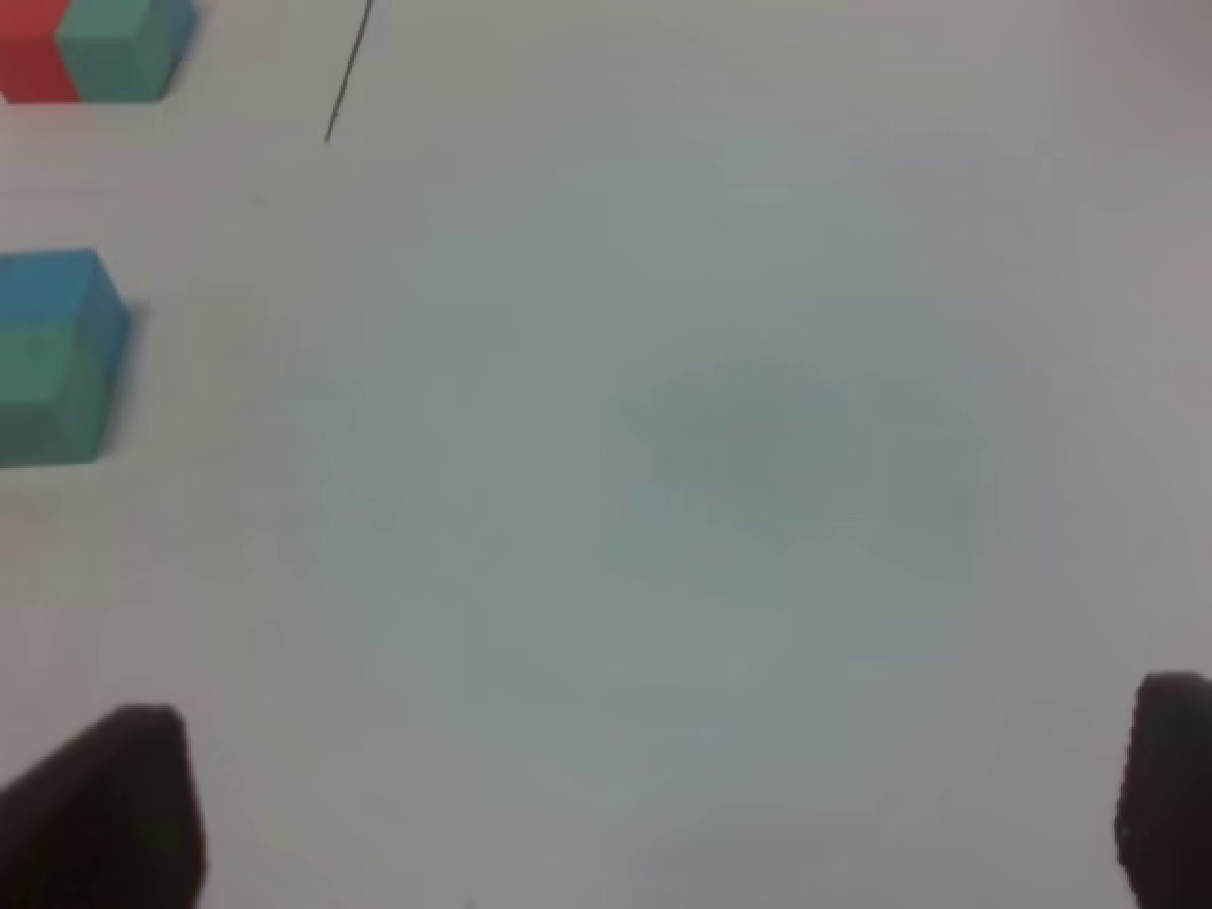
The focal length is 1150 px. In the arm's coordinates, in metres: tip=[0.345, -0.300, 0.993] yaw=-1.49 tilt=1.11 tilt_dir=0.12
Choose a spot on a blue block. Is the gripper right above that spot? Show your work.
Blue block: pixel (55, 288)
Where the gripper would land: below the image
Gap right in the image ≈ -0.217 m
Gap up in the image ≈ 0.287 m
Image right, in the arm's axes = (cos(yaw), sin(yaw)) = (cos(-1.49), sin(-1.49)) = (0.081, -0.997)
Image up, in the arm's axes = (-sin(yaw), cos(yaw)) = (0.997, 0.081)
Move = gap right × image right + gap up × image up = -0.217 × (0.081, -0.997) + 0.287 × (0.997, 0.081) = (0.269, 0.240) m
Goal = tip + move = (0.345, -0.300) + (0.269, 0.240) = (0.614, -0.060) m
Distance to move = √(0.269² + 0.240²) = 0.361 m
Lined up (within 0.02 m)? 0.361 ≥ 0.02, so no
